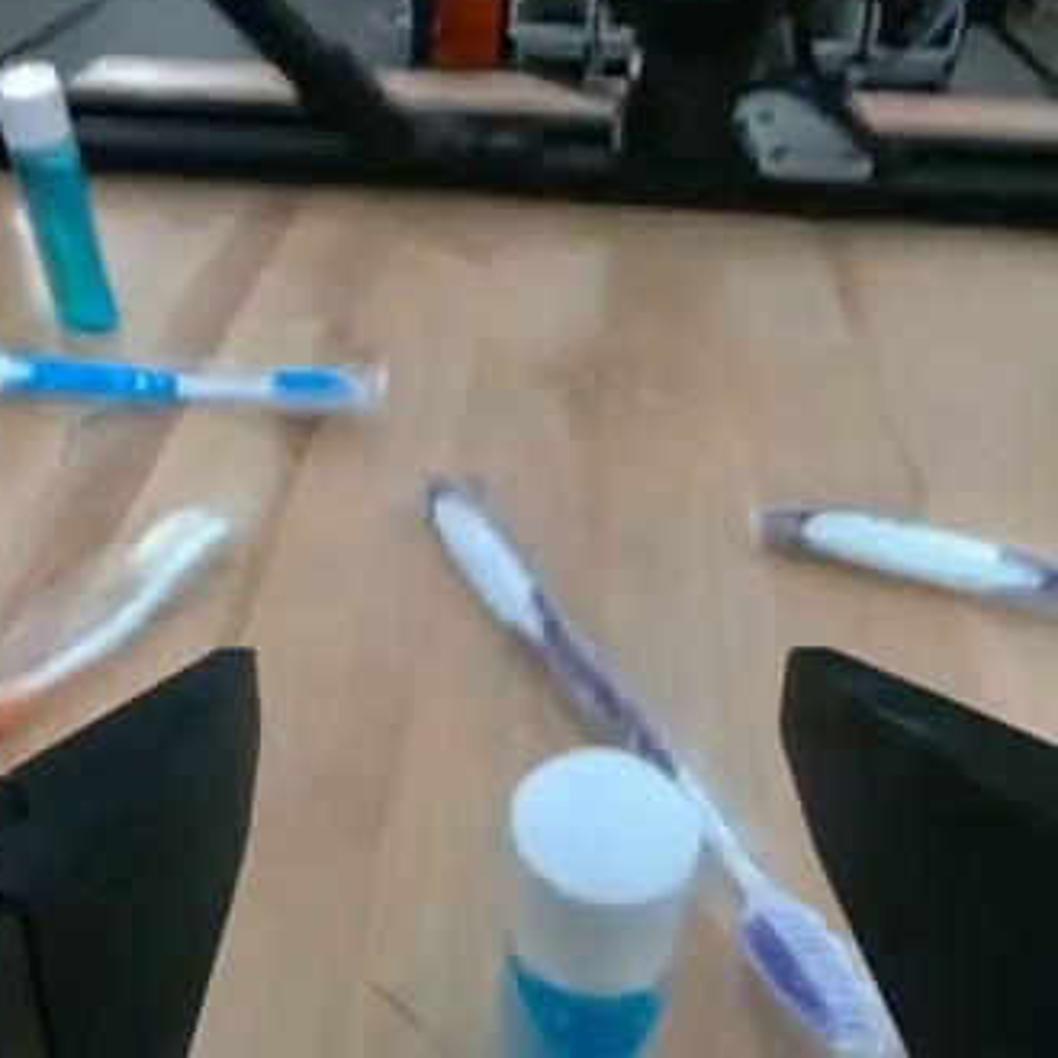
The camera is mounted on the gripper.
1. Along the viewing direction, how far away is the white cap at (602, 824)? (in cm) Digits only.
12.5
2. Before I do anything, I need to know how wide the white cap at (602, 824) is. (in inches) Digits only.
0.8
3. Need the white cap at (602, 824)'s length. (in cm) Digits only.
2.9
